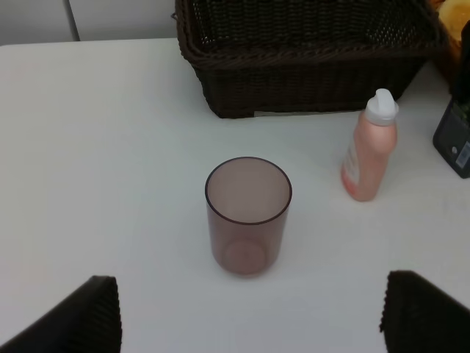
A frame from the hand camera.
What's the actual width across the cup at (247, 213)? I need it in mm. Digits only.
62
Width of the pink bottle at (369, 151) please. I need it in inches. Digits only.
1.6
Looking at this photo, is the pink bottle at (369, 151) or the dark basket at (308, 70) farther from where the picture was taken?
dark basket
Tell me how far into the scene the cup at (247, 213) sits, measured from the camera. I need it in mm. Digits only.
413
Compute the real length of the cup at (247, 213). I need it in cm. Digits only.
10.9
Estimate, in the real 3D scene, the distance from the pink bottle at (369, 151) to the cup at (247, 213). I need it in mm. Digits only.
129
